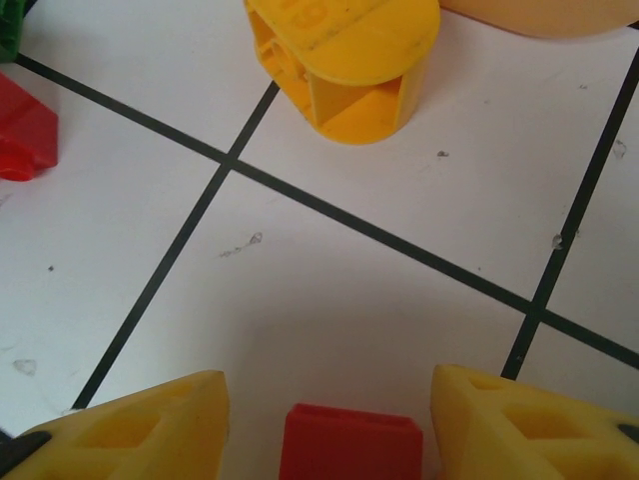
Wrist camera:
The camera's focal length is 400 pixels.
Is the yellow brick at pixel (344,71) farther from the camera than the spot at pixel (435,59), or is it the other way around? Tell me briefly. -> The spot at pixel (435,59), by depth.
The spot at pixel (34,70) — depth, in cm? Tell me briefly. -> About 13.7 centimetres from the camera.
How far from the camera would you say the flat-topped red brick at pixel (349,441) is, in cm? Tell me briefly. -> Depth: 8.9 centimetres.
